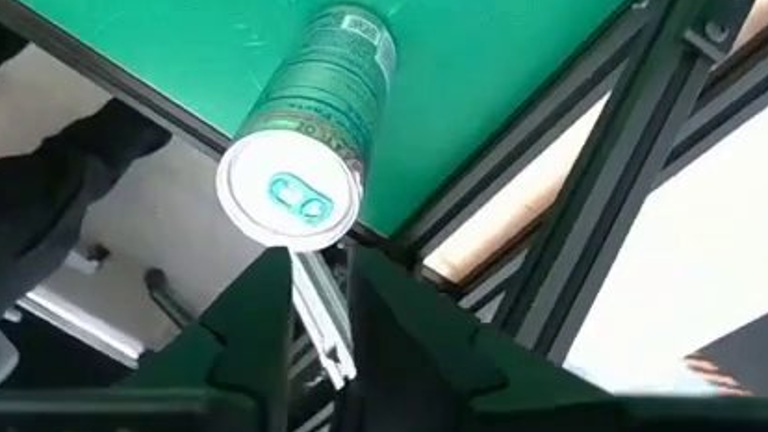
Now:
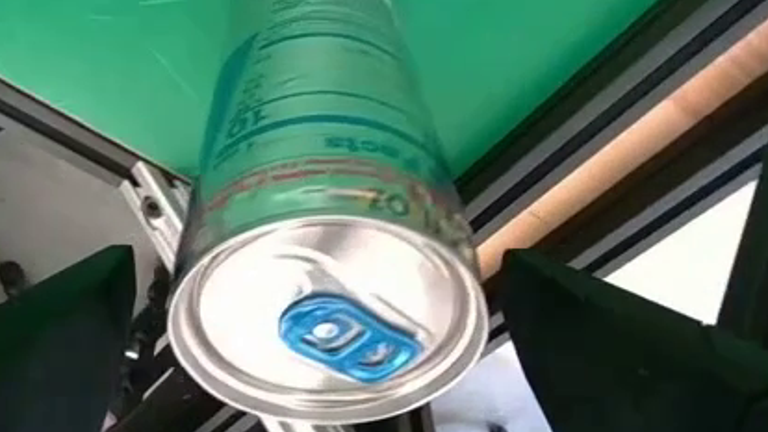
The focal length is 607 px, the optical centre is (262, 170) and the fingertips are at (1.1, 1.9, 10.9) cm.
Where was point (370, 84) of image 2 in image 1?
[331, 84]
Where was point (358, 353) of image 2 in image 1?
[305, 202]
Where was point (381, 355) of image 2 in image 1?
[316, 211]
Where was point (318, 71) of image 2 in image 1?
[308, 78]
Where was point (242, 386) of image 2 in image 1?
[254, 221]
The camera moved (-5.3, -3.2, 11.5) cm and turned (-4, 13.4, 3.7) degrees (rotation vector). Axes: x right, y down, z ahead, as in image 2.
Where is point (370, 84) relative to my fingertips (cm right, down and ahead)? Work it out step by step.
In image 1: (331, 84)
Lens distortion: small
Corrected for the turn = (331, 84) rotated by (4, -13.4, -3.7) degrees = (181, 40)
Shift in x = 181 - 370 = -189 px
Pixels from centre = 181 - 262 = -81 px
Depth = (focal length × move right - pixels from centre × move ahead) / shift = (607 × (-5.3) - (-81) × 11.5) / (-189) = (-3217.1 - (-931.5)) / (-189) = -2285.6 / (-189) = 12.1 cm
Right of the camera = (x - centre x) × depth / focal length = (370 - 262) × 12.1 / 607 = 2.2 cm
Down from the camera = (y - centre y) × depth / focal length = (84 - 170) × 12.1 / 607 = -1.7 cm
Offset = (right, down, depth) - fingertips = (2.2, -1.7, 12.1) - (1.1, 1.9, 10.9) = (1.1, -3.6, 1.2) cm
Would the fingertips close on that exact spot? no
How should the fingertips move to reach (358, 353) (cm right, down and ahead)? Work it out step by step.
In image 1: (305, 202)
Lens distortion: small
Corrected for the turn = (305, 202) rotated by (4, -13.4, -3.7) degrees = (163, 161)
Shift in x = 163 - 358 = -195 px
Pixels from centre = 163 - 262 = -99 px
Depth = (focal length × move right - pixels from centre × move ahead) / shift = (607 × (-5.3) - (-99) × 11.5) / (-195) = (-3217.1 - (-1138.5)) / (-195) = -2078.6 / (-195) = 10.7 cm
Right of the camera = (x - centre x) × depth / focal length = (358 - 262) × 10.7 / 607 = 1.7 cm
Down from the camera = (y - centre y) × depth / focal length = (353 - 170) × 10.7 / 607 = 3.2 cm
Offset = (right, down, depth) - fingertips = (1.7, 3.2, 10.7) - (1.1, 1.9, 10.9) = (0.6, 1.3, -0.2) cm
Would the fingertips close on that exact spot? maybe
